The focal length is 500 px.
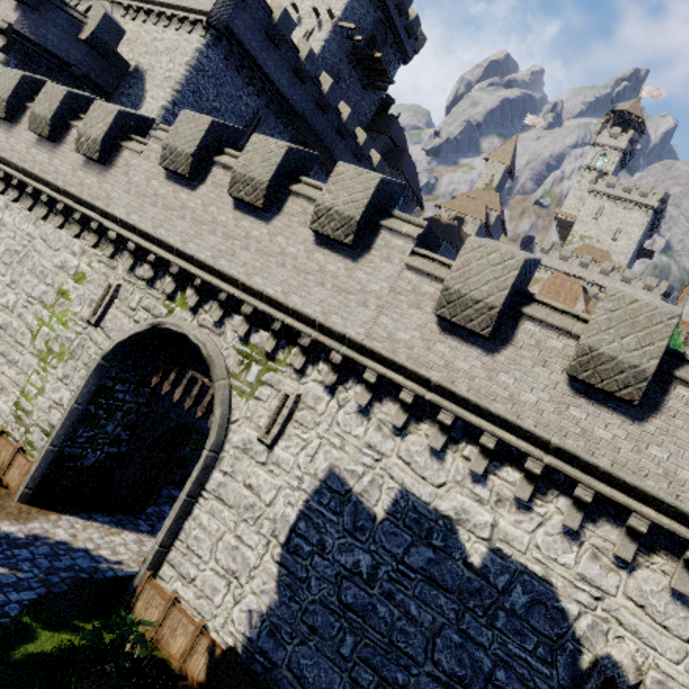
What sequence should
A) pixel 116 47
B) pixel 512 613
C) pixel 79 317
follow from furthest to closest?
pixel 116 47, pixel 79 317, pixel 512 613

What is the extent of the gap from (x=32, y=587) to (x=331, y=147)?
3268cm

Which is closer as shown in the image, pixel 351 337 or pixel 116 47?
pixel 351 337

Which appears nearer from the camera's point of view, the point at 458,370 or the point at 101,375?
the point at 458,370

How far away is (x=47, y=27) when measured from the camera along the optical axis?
88.1 ft

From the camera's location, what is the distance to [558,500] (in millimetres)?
9428

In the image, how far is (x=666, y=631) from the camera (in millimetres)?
8226

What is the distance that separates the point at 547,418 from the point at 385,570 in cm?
465

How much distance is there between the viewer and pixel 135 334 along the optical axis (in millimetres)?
15050

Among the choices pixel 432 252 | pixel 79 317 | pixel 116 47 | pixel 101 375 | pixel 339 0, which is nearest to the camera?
pixel 432 252

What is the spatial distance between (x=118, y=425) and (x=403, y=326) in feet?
35.4

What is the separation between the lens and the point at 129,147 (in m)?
16.7

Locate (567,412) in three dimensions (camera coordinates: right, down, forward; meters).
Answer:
(4.31, 1.31, 9.25)

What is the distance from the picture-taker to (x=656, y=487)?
8.33 meters

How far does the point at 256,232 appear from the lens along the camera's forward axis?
44.7 feet

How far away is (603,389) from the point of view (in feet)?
28.9

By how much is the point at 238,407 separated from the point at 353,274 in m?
4.50

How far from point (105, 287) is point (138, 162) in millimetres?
4057

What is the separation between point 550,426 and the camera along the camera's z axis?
30.6ft

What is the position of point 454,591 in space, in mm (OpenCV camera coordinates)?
(2228, 4902, 9909)

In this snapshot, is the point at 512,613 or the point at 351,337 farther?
the point at 351,337

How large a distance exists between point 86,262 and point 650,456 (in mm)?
16806

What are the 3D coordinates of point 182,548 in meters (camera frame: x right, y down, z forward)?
(-3.88, 4.97, 12.88)
